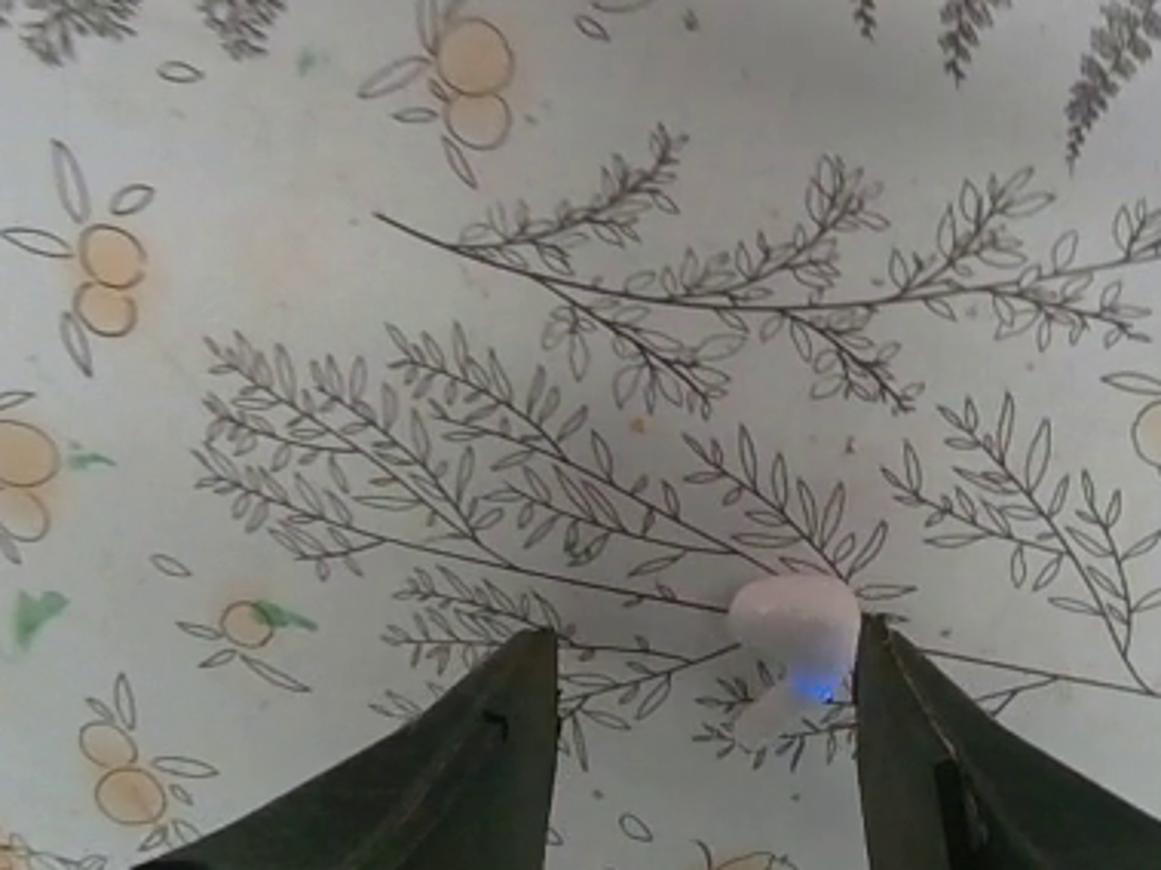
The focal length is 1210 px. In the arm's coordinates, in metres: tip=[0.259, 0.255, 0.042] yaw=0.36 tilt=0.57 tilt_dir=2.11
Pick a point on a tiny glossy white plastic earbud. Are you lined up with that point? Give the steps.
Tiny glossy white plastic earbud: at (794, 620)
Where the gripper would land: (733, 571)
Gap right in the image ~ 0.009 m
Gap up in the image ~ -0.008 m
Image right, in the arm's axes = (cos(yaw), sin(yaw)) = (cos(0.36), sin(0.36)) = (0.936, 0.352)
Image up, in the arm's axes = (-sin(yaw), cos(yaw)) = (-0.352, 0.936)
Move = gap right * image right + gap up * image up = 0.009 * (0.936, 0.352) + (-0.008) * (-0.352, 0.936) = (0.011, -0.004) m
Goal = tip + move = (0.259, 0.255) + (0.011, -0.004) = (0.270, 0.251) m
Length of the move = sqrt(0.011**2 + (-0.004)**2) = 0.012 m
Lined up (within 0.02 m)? 0.012 < 0.02, so yes
